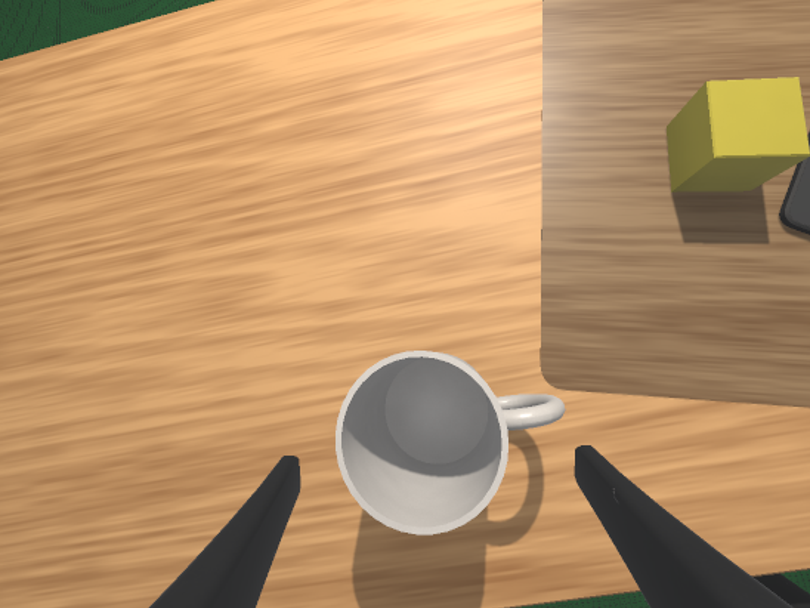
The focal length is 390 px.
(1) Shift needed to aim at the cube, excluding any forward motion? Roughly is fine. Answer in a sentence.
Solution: In its own frame, the gripper should go toward the cube by 8 in to the right and 5 in up.
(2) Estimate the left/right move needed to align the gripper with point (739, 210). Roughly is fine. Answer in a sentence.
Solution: Measured sideways from the fingers, the position of point (739, 210) is 9 in to the right.
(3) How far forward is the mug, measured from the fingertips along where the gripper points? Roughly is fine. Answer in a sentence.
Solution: In the gripper's forward direction, the gap from the tips to the mug measures 6 in.
